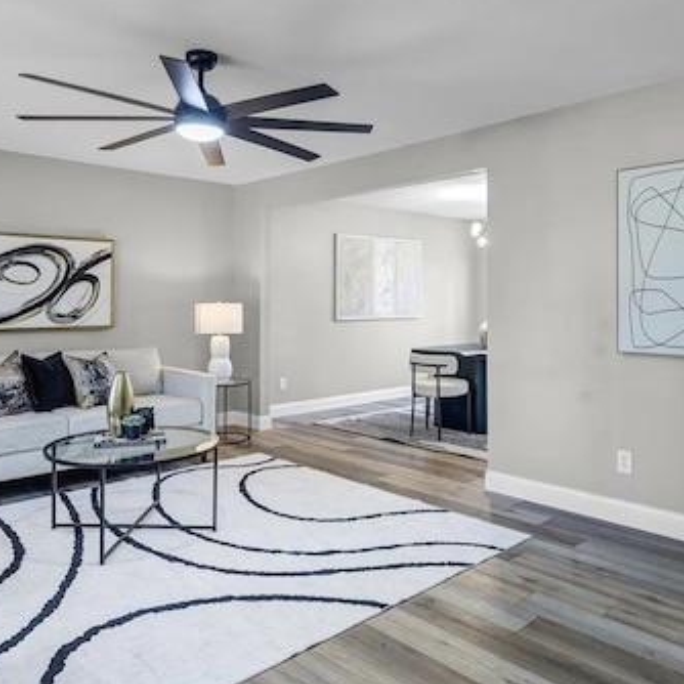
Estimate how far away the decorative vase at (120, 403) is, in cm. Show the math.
Endpoints: (122, 370), (118, 436)
Real size ≈ 36.8 cm
Apparent size = √((122 - 118)² + (436 - 370)²) = 66 px
Focal length ≈ 640 px
Depth = focal length × real size / apparent size = 640 × 36.8 / 66 = 356.8 cm
